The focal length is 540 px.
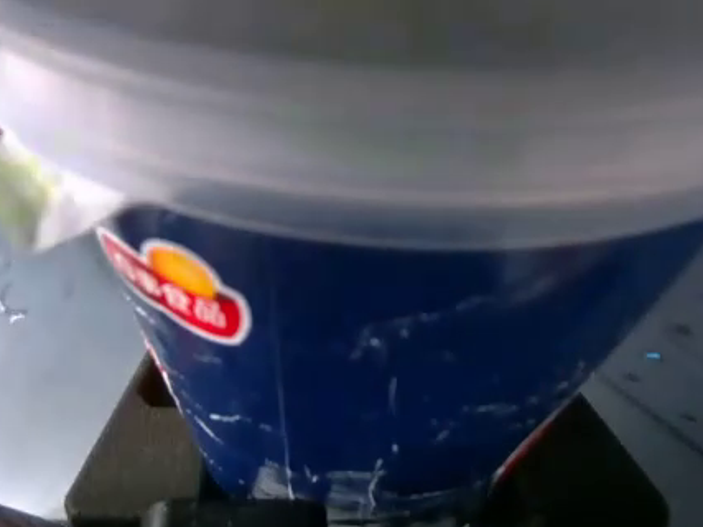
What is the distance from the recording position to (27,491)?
25.1 cm

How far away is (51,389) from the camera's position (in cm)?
28.0

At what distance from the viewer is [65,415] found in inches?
10.68

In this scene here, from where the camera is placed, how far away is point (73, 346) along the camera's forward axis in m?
0.29

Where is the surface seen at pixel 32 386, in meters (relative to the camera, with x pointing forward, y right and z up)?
(0.282, -0.180, -0.069)

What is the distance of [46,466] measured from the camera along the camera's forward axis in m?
0.26

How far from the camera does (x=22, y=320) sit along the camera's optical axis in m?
0.31

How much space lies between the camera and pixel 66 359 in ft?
0.95

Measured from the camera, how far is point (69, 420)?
0.883ft

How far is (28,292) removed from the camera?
12.48 inches
